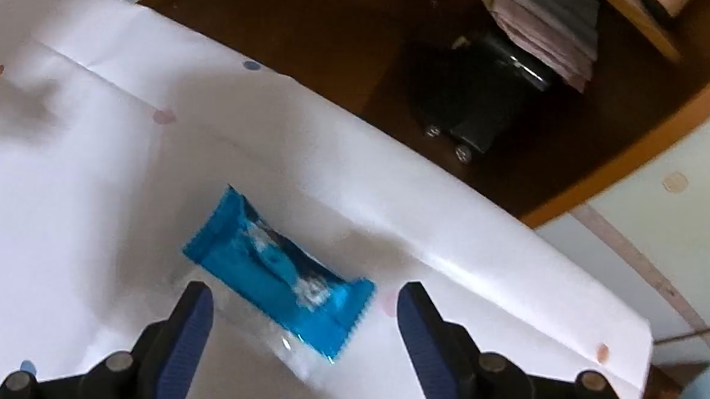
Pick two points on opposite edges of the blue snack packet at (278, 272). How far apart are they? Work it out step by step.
Real size ≈ 7.5 cm
Edge pixels: (205, 223), (356, 325)
Apparent size = √((356 - 205)² + (325 - 223)²) = 182 px
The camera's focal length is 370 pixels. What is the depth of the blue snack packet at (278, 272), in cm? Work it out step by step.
Distance = focal length × real size / apparent size = 370 × 7.5 / 182 = 15.2 cm
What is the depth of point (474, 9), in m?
0.944
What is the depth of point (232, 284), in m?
0.135
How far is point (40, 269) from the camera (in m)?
0.142
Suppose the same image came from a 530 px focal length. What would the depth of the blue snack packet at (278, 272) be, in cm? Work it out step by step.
Distance = focal length × real size / apparent size = 530 × 7.5 / 182 = 21.8 cm
